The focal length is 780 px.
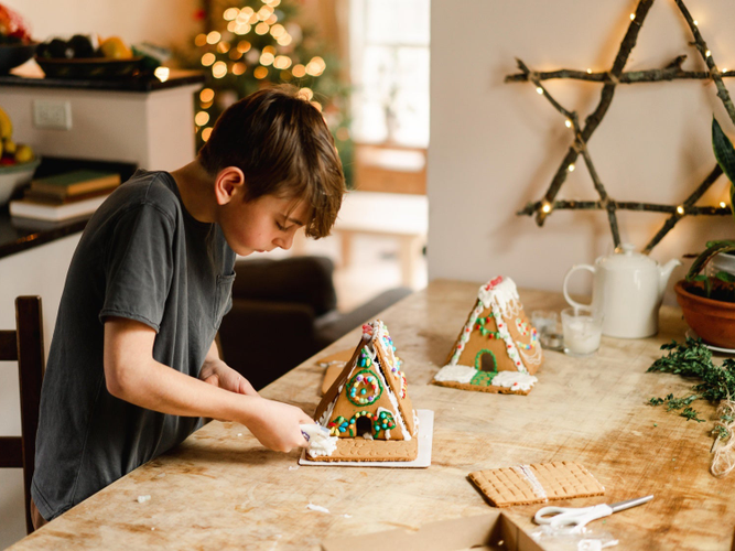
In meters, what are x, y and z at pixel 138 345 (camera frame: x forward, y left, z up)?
(1.03, 0.30, -0.09)

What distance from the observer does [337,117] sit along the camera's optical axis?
5.77 m

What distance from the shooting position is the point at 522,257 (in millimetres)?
2002

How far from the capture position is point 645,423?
1270mm

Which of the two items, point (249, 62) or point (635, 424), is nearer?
point (635, 424)

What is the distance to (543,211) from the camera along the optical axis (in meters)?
1.91

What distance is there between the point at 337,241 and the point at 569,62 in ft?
13.1

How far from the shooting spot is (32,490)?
4.02 ft

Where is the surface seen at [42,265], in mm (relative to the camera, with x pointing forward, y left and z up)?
(2105, 881, 28)

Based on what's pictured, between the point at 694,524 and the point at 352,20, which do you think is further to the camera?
the point at 352,20

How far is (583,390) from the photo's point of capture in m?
1.40

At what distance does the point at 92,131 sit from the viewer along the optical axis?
2.52 metres

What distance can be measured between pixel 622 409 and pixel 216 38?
4.80 m

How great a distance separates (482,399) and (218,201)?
0.59 m

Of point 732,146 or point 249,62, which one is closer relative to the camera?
point 732,146

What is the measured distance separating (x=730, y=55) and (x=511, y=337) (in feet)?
2.64

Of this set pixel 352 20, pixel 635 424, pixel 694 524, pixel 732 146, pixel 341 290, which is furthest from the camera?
pixel 352 20

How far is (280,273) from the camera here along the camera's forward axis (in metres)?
3.07

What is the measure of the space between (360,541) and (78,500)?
50 cm

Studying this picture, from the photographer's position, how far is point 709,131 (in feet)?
5.72

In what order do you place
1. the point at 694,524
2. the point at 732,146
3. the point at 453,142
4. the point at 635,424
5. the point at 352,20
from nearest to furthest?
the point at 694,524
the point at 635,424
the point at 732,146
the point at 453,142
the point at 352,20

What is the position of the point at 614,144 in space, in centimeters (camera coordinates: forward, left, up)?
(184, -57, 30)

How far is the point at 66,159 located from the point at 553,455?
1.99 metres
